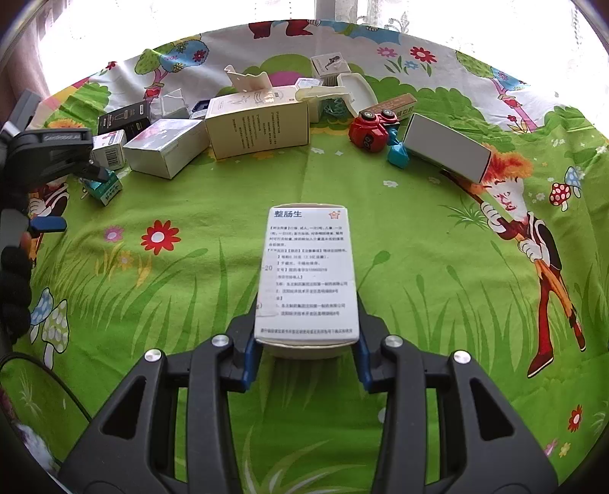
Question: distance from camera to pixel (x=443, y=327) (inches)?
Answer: around 4.5 in

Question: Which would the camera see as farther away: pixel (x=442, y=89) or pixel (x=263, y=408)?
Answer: pixel (x=442, y=89)

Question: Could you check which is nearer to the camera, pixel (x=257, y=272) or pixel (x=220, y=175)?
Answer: pixel (x=257, y=272)

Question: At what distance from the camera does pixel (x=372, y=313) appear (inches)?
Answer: around 4.8 in

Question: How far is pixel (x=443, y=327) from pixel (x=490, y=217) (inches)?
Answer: around 5.0 in

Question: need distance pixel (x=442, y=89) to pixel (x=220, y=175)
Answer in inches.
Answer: around 12.6 in

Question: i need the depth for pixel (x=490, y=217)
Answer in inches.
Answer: around 6.6 in

